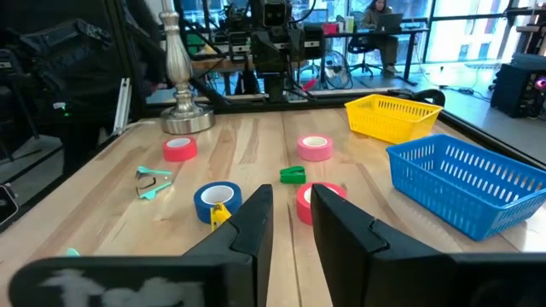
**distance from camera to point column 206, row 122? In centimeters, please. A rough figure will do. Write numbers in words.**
Sixty-three centimetres.

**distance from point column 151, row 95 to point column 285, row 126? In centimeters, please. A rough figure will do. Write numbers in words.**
Forty-three centimetres.

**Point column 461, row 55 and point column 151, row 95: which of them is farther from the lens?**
Point column 461, row 55.

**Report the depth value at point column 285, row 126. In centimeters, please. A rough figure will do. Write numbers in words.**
Sixty-three centimetres.

